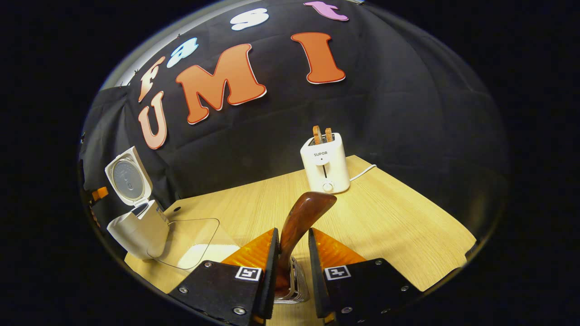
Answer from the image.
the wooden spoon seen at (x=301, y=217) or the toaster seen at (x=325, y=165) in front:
wooden spoon
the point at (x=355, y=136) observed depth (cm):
57.0
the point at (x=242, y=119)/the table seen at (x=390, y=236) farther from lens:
point at (x=242, y=119)
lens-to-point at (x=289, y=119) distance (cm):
52.2
